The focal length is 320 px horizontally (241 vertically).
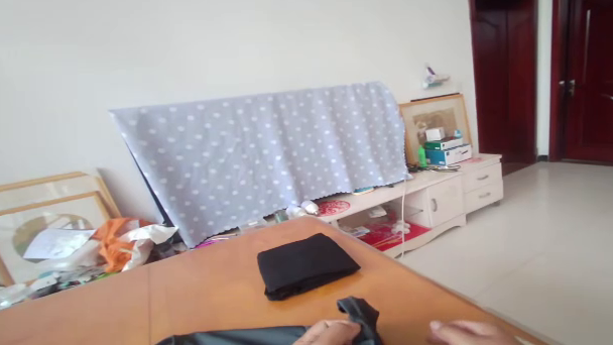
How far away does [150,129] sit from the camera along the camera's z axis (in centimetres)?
128.8

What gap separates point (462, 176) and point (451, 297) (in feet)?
5.279

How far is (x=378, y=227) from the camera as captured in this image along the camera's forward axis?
1.928m

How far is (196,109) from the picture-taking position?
1.341 meters

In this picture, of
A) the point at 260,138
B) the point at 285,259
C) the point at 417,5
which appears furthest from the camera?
the point at 417,5

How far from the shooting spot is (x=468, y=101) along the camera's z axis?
7.840 feet

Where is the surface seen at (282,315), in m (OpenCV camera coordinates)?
(-0.038, 0.318, 0.545)

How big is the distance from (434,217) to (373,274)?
4.725 ft

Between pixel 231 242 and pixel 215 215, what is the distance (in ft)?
1.979

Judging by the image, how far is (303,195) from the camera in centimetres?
163.6

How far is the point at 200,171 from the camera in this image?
4.656 feet

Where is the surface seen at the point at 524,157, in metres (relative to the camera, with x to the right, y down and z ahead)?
(2.441, -0.219, 3.351)

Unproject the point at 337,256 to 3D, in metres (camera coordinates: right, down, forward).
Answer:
(0.066, 0.225, 0.648)

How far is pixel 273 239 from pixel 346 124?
0.987m

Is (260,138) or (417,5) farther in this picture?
(417,5)

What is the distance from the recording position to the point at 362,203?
1588 mm

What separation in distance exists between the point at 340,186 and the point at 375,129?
0.451 metres

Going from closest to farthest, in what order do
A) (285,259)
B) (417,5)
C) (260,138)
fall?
(285,259)
(260,138)
(417,5)

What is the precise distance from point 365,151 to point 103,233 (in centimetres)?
126.4

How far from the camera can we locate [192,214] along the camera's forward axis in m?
1.436

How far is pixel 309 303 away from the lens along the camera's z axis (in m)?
0.562

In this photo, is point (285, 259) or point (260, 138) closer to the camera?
point (285, 259)
